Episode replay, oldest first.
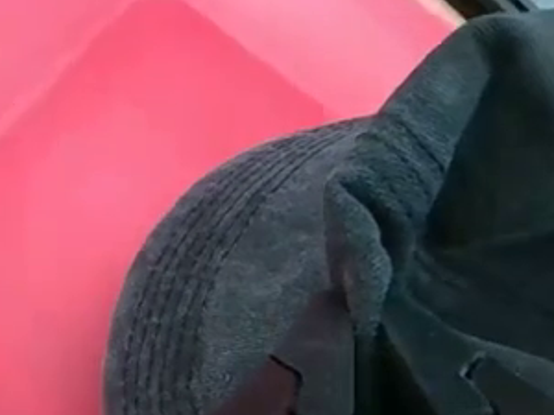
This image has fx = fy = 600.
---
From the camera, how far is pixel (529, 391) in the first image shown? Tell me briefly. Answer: Around 0.065 meters.
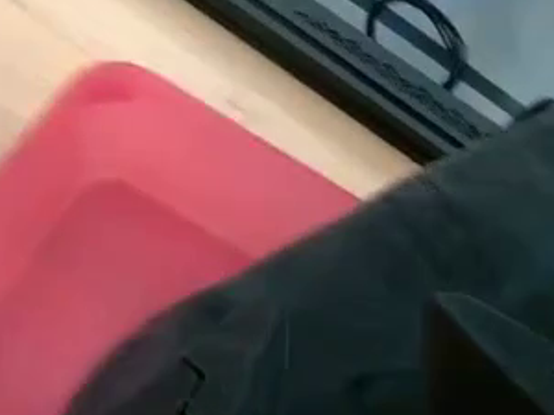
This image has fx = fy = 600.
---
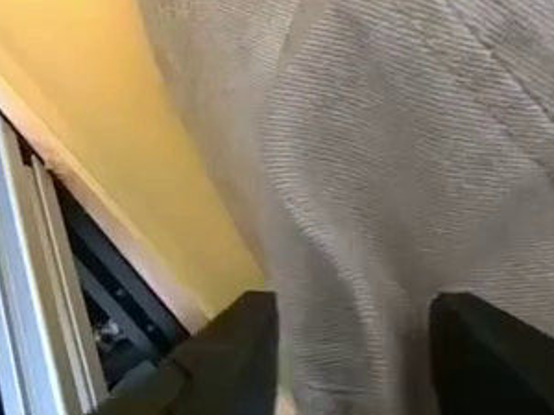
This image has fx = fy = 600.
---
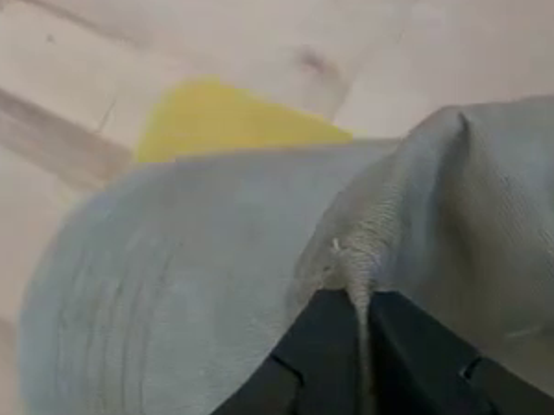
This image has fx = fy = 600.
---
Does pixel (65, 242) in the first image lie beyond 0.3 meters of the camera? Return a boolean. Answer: false
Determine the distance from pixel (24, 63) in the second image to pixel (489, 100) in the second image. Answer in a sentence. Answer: The distance is about 1.366 meters.
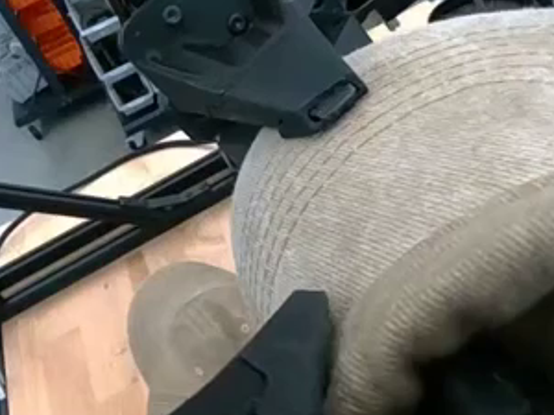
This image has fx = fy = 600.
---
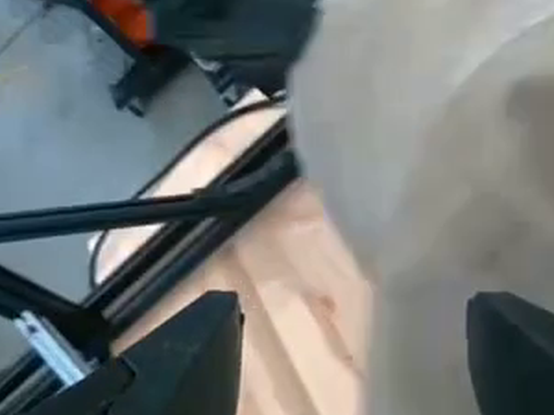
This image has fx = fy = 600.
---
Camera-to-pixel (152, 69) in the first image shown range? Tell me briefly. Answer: 0.230 meters from the camera.
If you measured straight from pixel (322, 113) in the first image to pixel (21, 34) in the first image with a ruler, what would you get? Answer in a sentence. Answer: The distance is about 0.118 meters.
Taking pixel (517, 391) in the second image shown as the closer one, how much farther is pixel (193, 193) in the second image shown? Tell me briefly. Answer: About 0.184 meters.
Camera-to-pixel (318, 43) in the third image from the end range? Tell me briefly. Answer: Estimated at 0.274 meters.
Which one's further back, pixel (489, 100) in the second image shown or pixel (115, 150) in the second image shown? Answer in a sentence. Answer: Pixel (489, 100) in the second image shown, it's more distant.
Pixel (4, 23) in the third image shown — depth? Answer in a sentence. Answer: It's about 0.171 meters away.
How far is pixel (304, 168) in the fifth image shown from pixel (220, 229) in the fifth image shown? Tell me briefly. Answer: Around 0.596 meters.
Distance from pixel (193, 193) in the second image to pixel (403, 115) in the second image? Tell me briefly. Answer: Best guess: 0.127 meters.
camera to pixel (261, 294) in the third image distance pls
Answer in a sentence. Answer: Its depth is about 0.099 meters.
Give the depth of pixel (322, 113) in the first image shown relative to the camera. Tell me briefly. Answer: Maybe 0.249 meters.
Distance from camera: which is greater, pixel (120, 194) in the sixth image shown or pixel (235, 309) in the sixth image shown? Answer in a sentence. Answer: My answer is pixel (120, 194) in the sixth image shown.
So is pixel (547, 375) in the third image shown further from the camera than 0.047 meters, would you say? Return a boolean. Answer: true
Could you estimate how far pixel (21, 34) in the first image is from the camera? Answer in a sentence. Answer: I'd estimate 0.215 meters.
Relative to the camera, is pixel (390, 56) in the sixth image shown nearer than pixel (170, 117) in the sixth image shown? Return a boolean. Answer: true
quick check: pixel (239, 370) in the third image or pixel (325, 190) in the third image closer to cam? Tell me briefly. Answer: Should be pixel (239, 370) in the third image.
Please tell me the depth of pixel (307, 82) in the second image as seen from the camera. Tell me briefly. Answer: Depth: 0.323 meters.
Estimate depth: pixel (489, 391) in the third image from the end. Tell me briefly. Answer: Roughly 0.065 meters from the viewpoint.
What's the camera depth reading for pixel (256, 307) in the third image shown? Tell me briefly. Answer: Around 0.093 meters.
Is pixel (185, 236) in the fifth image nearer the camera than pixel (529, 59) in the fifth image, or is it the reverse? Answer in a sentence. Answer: That's pixel (529, 59) in the fifth image.
